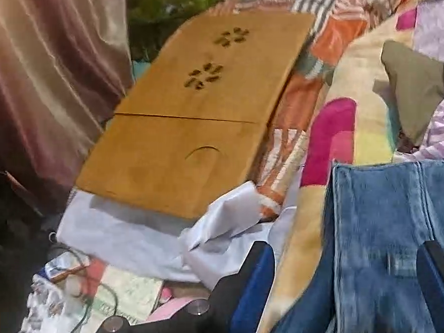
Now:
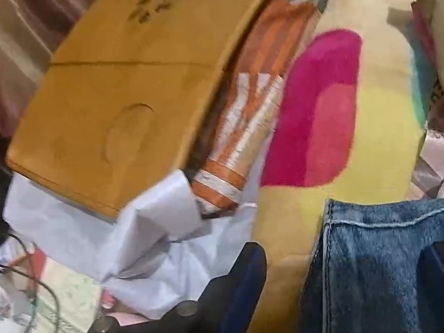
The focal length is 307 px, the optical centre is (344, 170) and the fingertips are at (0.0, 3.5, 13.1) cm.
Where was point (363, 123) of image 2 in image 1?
[358, 153]
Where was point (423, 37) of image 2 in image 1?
[393, 98]
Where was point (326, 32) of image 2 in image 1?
[333, 100]
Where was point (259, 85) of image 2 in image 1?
[290, 137]
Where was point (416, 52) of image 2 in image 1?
[390, 108]
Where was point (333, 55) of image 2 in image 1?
[338, 114]
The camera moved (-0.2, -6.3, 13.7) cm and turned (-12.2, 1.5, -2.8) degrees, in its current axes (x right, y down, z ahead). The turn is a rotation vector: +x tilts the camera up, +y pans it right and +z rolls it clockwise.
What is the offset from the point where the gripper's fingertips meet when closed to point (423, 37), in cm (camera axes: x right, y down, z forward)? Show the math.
In image 1: (393, 98)
Lens distortion: too large to triangulate
Estimated depth ≈ 24.0 cm
Right of the camera ≈ 6.8 cm
Down from the camera ≈ -11.4 cm
Offset = (right, down, depth) − fingertips = (6.8, -11.4, 24.0) − (0.0, 3.5, 13.1) = (6.8, -14.9, 10.9) cm
Is that point where the fingertips would close? no
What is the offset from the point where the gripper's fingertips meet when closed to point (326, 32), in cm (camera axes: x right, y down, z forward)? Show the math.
In image 1: (333, 100)
Lens distortion: too large to triangulate
Estimated depth ≈ 26.6 cm
Right of the camera ≈ -1.7 cm
Down from the camera ≈ -12.9 cm
Offset = (right, down, depth) − fingertips = (-1.7, -12.9, 26.6) − (0.0, 3.5, 13.1) = (-1.7, -16.4, 13.5) cm
Is that point where the fingertips would close? no
